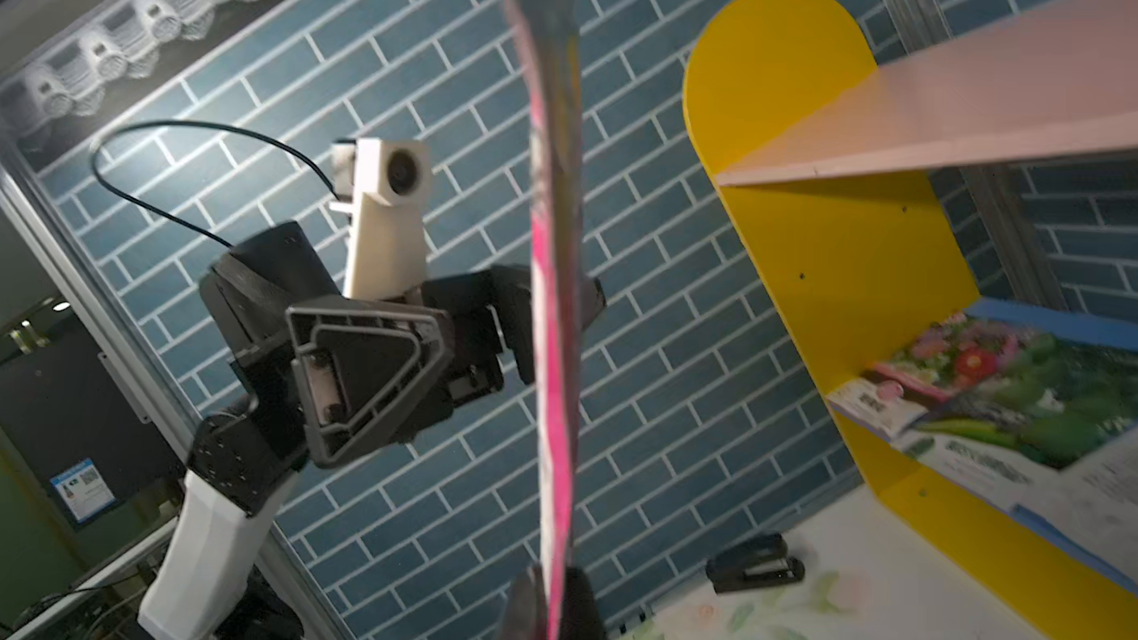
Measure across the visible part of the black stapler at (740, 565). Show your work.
True span ≈ 9.8 cm
Opposite edges: (705, 572), (792, 556)
Span in pixels = √((792 − 705)² + (572 − 556)²) = 88 px
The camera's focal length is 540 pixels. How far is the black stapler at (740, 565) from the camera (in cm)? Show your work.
Depth = focal length × true span ÷ span in pixels = 540 × 9.8 ÷ 88 = 60.1 cm
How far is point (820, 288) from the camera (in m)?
0.581
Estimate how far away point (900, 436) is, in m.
0.485
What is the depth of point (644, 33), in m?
0.658
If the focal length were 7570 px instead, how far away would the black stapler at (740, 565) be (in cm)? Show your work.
Depth = focal length × true span ÷ span in pixels = 7570 × 9.8 ÷ 88 = 843.0 cm
